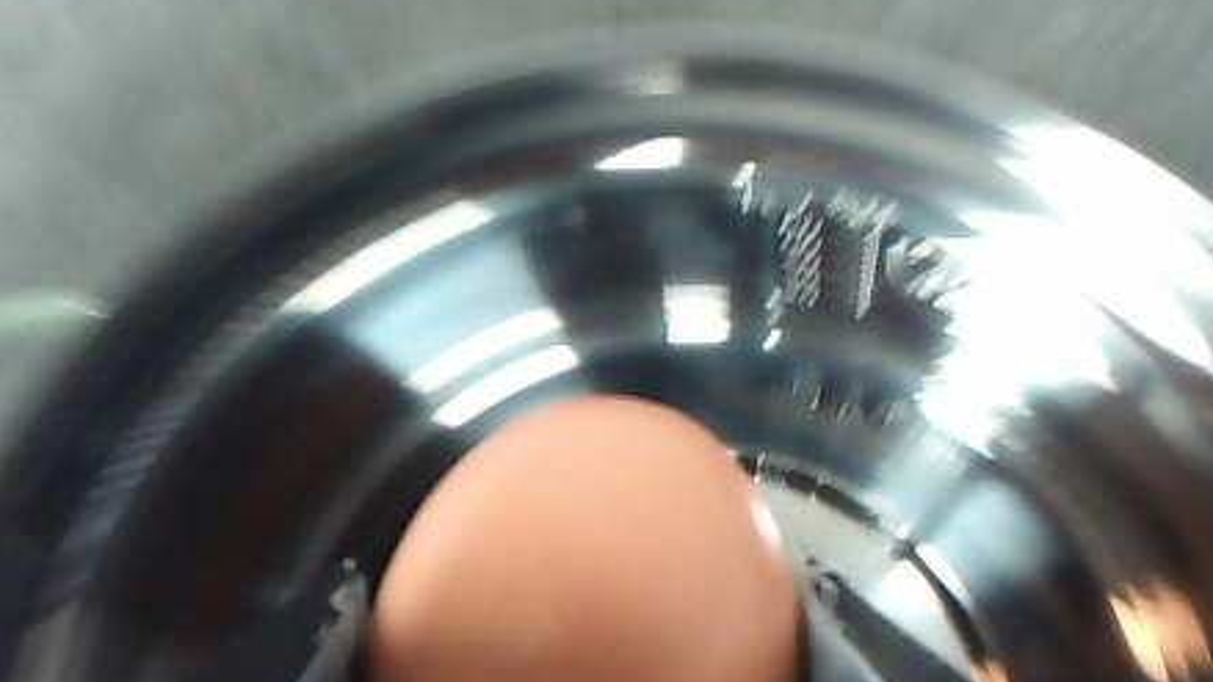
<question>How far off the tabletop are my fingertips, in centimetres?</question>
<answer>Roughly 18.1 centimeters</answer>
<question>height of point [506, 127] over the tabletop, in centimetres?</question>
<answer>Roughly 13.8 centimeters</answer>
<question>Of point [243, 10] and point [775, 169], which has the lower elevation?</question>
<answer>Point [243, 10]</answer>
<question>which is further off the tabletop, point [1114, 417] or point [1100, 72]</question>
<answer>Point [1114, 417]</answer>
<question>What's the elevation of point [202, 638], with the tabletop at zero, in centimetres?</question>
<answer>Roughly 9.8 centimeters</answer>
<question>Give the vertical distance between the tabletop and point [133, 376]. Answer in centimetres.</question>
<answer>Roughly 13.2 centimeters</answer>
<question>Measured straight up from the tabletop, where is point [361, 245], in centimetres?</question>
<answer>Roughly 13.3 centimeters</answer>
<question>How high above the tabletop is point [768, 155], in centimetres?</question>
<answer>Roughly 13.6 centimeters</answer>
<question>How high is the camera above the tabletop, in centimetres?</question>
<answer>Roughly 31.4 centimeters</answer>
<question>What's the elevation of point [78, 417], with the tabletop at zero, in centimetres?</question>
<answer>Roughly 13.2 centimeters</answer>
